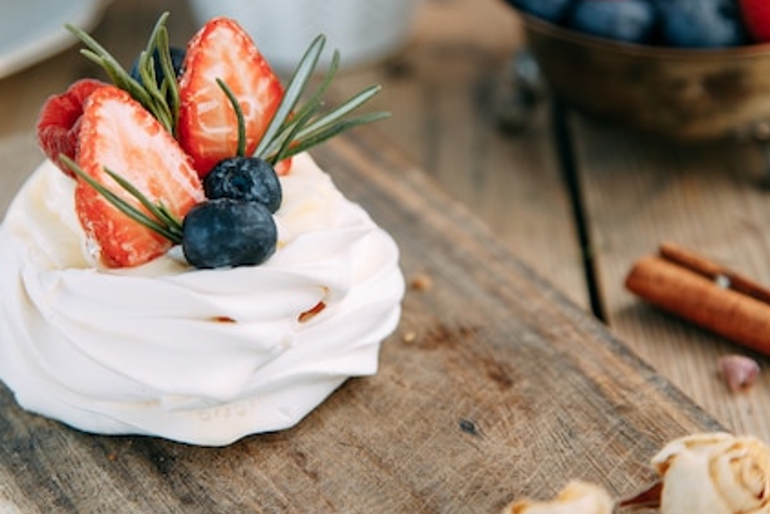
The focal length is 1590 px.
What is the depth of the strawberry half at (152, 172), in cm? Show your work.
Opposite edges: (115, 86), (115, 269)
True size ~ 3.6 cm
Size in the image = 269 - 86 = 183 px
Depth = focal length * true size / size in the image = 1590 * 3.6 / 183 = 31.3 cm
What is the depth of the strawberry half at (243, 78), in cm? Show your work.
Opposite edges: (208, 21), (208, 173)
True size ~ 3.2 cm
Size in the image = 173 - 21 = 152 px
Depth = focal length * true size / size in the image = 1590 * 3.2 / 152 = 33.5 cm
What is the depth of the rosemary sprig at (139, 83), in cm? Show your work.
Opposite edges: (67, 25), (177, 133)
True size ~ 3.2 cm
Size in the image = sqrt((177 - 67)**2 + (133 - 25)**2) = 154 px
Depth = focal length * true size / size in the image = 1590 * 3.2 / 154 = 33.0 cm
